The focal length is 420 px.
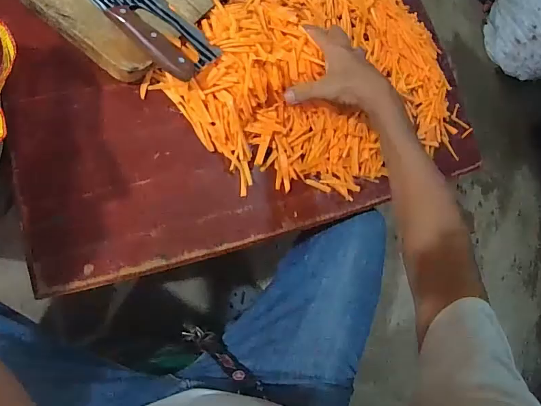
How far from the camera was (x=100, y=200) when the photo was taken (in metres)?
0.421

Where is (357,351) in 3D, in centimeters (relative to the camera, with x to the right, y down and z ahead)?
(13.1, 20.3, 55.5)

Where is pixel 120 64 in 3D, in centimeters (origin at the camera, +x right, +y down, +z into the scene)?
(-16.4, -15.7, 43.1)

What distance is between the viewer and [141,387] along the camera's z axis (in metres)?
0.441

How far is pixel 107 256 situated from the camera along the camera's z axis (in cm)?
42.1

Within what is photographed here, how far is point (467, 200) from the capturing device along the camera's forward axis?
1.507m

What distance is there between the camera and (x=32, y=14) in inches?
16.42

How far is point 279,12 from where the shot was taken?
22.35 inches

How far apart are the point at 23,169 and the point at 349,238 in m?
0.450

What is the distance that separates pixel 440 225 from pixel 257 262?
693 mm

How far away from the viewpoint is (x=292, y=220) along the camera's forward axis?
54.5 cm

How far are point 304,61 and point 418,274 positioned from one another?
31.0cm

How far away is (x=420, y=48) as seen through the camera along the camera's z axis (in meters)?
0.700

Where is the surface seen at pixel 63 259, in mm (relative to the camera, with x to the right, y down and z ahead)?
(-213, 62, 396)

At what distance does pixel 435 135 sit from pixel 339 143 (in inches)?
10.57

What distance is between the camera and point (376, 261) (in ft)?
2.033

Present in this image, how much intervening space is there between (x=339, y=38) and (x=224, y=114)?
206 millimetres
